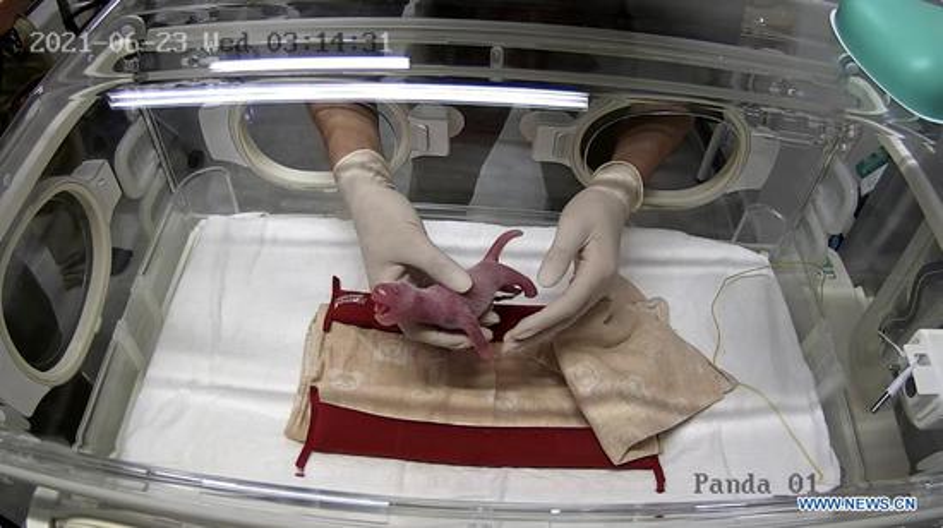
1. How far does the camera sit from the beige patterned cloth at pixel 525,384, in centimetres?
96.6
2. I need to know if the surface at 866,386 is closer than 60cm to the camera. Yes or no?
no
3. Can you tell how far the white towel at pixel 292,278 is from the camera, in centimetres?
105.0
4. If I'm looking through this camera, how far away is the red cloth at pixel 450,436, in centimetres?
93.4
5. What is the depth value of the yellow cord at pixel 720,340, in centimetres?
101.7
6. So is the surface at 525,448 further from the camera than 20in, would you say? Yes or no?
yes
